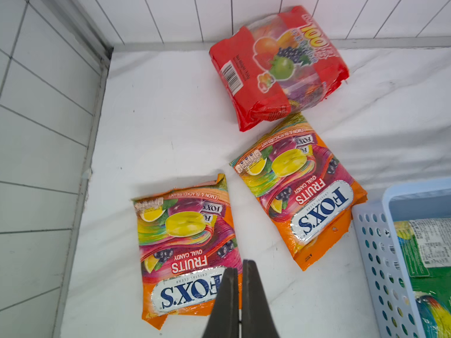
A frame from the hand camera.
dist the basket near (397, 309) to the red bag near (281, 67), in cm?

Roughly 28.7 cm.

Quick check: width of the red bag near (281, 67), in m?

Probably around 0.150 m.

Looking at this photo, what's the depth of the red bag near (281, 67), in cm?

About 26.6 cm.

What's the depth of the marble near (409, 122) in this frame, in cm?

30.6 cm or so.

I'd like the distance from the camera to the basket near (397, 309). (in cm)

I'd say 20.5 cm.

